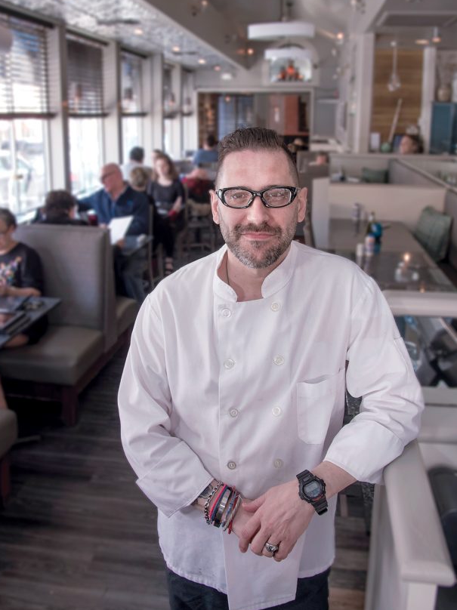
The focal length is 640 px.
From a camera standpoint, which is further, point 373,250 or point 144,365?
point 373,250

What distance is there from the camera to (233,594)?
1337mm

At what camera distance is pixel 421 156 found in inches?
344

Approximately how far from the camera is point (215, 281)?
1267mm

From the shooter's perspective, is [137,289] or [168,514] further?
[137,289]

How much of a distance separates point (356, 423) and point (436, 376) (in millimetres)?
1003

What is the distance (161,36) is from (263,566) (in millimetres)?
8656

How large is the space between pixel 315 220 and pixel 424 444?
13.4ft

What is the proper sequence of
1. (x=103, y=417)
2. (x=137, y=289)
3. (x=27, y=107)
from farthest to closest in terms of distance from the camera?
1. (x=27, y=107)
2. (x=137, y=289)
3. (x=103, y=417)

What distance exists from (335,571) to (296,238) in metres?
1.76

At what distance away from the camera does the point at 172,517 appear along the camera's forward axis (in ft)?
4.50

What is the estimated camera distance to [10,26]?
20.3 ft

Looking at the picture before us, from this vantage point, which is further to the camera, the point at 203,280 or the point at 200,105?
the point at 200,105

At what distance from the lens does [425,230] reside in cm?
590

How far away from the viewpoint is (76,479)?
3221 mm

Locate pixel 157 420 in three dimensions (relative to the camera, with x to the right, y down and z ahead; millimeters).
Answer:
(-140, 226, 1258)

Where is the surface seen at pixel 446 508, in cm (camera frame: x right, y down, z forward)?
(49, 45, 146)

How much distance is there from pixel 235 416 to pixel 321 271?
0.33m

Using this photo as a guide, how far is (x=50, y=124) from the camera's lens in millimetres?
7347

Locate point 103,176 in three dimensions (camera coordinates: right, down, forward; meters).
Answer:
(-1.06, -1.10, 5.37)

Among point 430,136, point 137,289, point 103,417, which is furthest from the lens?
point 430,136

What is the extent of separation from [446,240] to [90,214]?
315 cm

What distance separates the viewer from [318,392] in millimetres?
1238
